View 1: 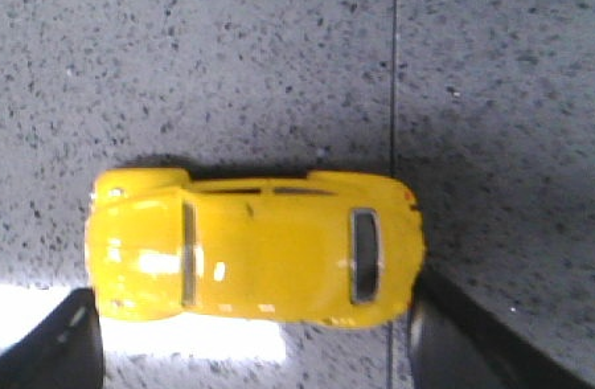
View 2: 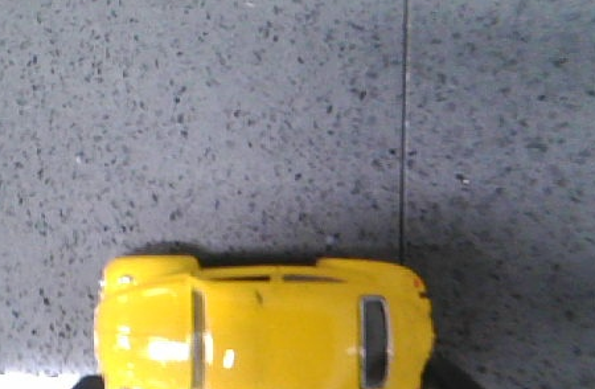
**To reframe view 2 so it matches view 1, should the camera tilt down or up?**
down

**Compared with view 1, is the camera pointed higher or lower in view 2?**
higher

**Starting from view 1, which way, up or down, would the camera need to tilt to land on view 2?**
up

